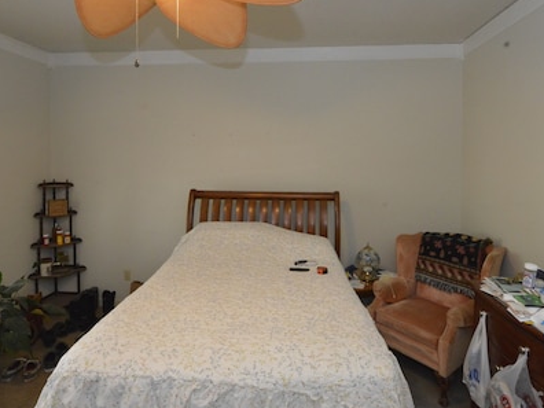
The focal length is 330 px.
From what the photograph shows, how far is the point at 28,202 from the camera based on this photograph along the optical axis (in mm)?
3355

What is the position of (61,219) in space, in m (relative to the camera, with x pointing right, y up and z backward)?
(-2.18, -0.13, -3.56)

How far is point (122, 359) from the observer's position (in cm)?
144

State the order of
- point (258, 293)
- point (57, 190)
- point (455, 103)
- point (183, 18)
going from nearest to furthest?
point (183, 18), point (258, 293), point (455, 103), point (57, 190)

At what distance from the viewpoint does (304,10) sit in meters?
2.29

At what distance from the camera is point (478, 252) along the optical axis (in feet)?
8.09

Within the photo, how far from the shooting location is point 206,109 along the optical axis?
326cm

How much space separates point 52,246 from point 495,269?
12.7 feet

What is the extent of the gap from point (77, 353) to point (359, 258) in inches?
89.0

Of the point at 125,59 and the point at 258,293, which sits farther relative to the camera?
the point at 125,59

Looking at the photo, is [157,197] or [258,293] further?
[157,197]

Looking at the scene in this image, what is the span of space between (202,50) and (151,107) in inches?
30.3

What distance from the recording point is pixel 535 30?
6.54 ft

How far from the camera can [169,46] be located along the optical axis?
3060mm

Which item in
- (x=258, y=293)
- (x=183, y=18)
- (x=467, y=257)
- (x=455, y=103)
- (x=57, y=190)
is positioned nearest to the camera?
(x=183, y=18)

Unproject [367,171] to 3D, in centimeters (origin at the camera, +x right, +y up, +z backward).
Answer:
(93, 33, -317)

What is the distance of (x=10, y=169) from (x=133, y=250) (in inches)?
52.1

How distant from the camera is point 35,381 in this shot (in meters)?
2.59

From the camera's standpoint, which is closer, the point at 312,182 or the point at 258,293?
the point at 258,293

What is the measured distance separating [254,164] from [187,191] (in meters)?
0.74

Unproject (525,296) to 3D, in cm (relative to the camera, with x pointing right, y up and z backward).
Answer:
(127, -45, -166)

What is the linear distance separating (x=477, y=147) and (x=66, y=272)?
13.1 feet

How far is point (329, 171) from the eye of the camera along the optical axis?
3.21 meters
